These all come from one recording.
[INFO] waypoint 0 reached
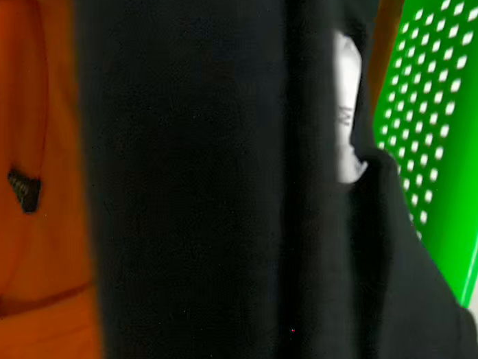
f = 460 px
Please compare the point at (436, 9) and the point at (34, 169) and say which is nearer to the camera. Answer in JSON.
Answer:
{"value": "point at (436, 9)"}
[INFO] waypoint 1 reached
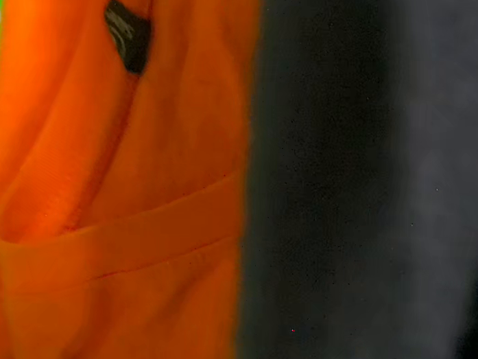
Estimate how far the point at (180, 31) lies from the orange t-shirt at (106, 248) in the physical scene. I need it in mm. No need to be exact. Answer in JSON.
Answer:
{"value_mm": 71}
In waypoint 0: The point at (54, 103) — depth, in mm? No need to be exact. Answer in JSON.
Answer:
{"value_mm": 238}
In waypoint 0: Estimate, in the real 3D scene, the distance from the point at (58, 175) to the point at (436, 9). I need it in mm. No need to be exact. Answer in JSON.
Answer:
{"value_mm": 187}
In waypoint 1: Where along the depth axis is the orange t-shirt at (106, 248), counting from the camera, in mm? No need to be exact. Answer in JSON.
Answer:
{"value_mm": 160}
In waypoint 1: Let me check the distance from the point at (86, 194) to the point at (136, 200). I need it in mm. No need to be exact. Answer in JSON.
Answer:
{"value_mm": 17}
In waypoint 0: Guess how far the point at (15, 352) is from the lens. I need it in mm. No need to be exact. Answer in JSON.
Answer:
{"value_mm": 244}
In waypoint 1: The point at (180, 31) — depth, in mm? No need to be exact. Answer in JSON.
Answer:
{"value_mm": 158}
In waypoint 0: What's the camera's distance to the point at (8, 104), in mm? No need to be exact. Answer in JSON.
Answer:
{"value_mm": 243}
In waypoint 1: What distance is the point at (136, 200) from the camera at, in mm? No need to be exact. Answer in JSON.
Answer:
{"value_mm": 165}
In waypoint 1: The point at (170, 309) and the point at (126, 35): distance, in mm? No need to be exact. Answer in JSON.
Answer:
{"value_mm": 88}
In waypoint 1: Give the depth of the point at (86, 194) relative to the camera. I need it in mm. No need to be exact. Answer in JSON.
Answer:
{"value_mm": 166}
